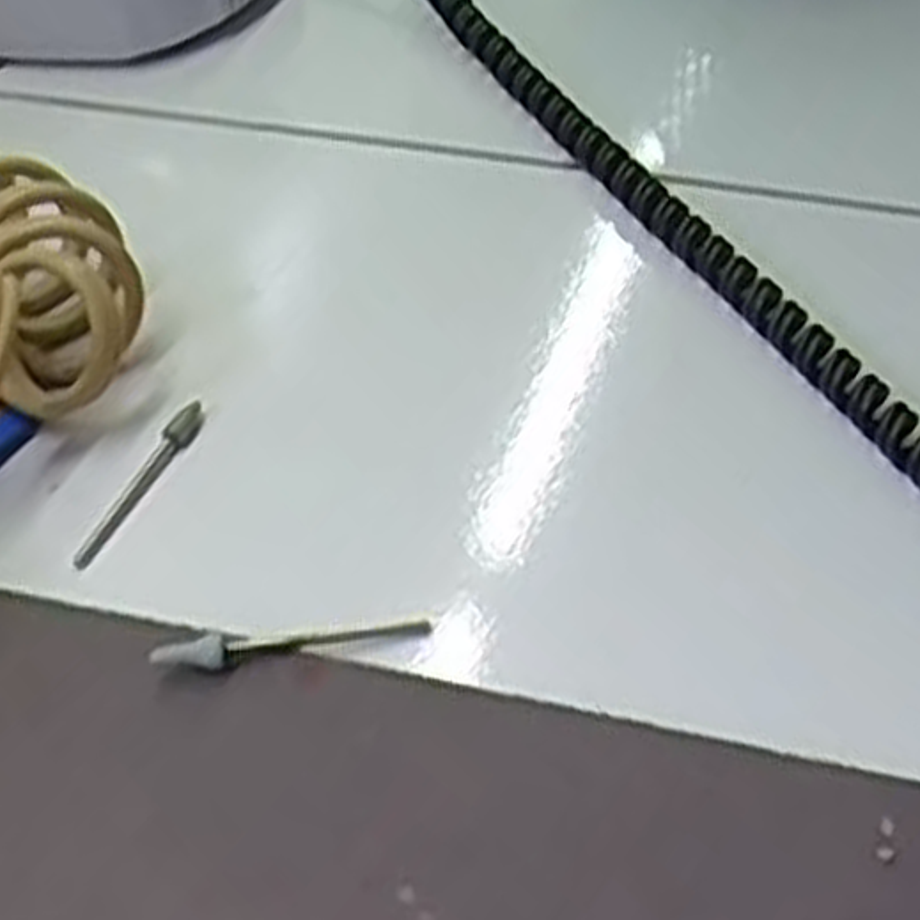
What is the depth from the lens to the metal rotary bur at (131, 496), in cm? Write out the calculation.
Edge pixels: (201, 403), (77, 569)
Physical size across the view ≈ 4.3 cm
Size in pixels = sqrt((201 - 77)^2 + (569 - 403)^2) = 207 px
Focal length ≈ 1410 px
Depth = focal length * physical size / size in pixels = 1410 * 4.3 / 207 = 29.3 cm
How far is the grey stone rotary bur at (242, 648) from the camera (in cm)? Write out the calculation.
Edge pixels: (148, 654), (427, 636)
Physical size across the view ≈ 5.1 cm
Size in pixels = sqrt((427 - 148)^2 + (654 - 636)^2) = 280 px
Depth = focal length * physical size / size in pixels = 1410 * 5.1 / 280 = 25.7 cm
